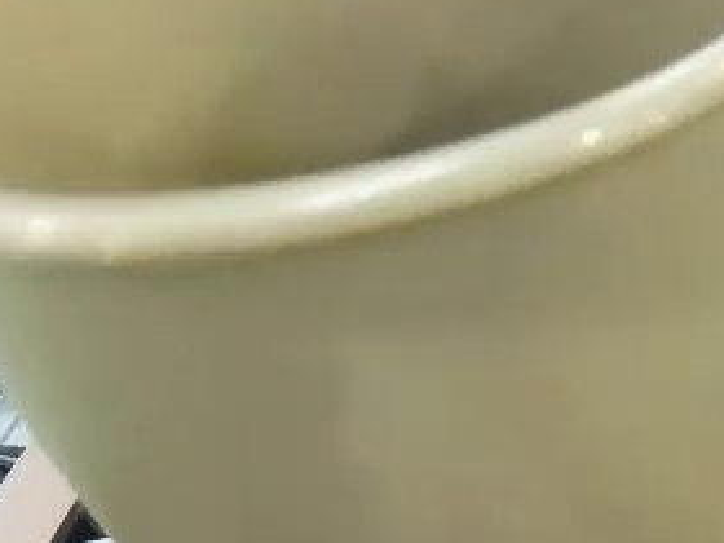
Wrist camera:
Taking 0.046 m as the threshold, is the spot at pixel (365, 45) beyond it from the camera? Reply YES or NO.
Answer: YES.
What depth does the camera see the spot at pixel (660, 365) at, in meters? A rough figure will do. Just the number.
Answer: 0.06
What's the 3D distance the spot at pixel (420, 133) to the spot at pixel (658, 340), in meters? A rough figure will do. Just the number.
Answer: 0.06
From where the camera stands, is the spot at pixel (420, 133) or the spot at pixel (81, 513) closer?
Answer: spot at pixel (420, 133)
